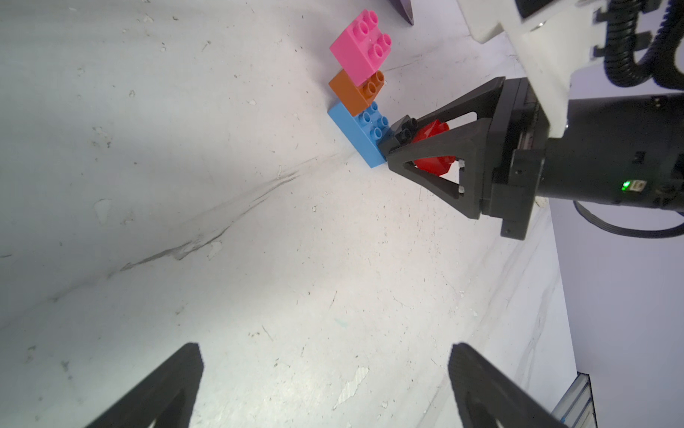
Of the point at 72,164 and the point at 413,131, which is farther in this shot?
the point at 413,131

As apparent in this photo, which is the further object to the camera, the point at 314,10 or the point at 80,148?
the point at 314,10

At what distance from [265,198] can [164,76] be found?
0.088m

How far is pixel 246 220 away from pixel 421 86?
0.273 m

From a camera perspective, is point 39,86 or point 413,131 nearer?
point 39,86

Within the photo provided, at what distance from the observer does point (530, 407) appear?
6.8 centimetres

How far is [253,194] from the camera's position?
16.8cm

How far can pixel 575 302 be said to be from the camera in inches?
22.80

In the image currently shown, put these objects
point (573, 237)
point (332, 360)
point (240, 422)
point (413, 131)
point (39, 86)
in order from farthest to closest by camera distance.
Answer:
1. point (573, 237)
2. point (413, 131)
3. point (332, 360)
4. point (240, 422)
5. point (39, 86)

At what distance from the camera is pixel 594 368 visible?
577mm

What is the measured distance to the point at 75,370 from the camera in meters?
0.106

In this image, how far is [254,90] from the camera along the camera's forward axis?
0.178m

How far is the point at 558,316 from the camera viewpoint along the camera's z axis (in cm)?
52.2

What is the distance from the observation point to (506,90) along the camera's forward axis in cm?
17.7

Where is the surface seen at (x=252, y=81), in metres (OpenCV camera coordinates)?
(-0.065, -0.089, 0.178)

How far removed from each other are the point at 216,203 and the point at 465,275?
29.9 centimetres

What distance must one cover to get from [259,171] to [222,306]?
0.084m

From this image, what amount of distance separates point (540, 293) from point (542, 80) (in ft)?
1.571

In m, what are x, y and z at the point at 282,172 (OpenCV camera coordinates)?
(-0.044, -0.028, 0.183)

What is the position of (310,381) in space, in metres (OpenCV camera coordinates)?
(-0.022, 0.109, 0.175)

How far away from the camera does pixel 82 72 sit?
0.397 ft

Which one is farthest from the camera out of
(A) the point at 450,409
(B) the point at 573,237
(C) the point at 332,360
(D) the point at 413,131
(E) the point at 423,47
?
(B) the point at 573,237

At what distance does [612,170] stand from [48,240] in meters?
0.277
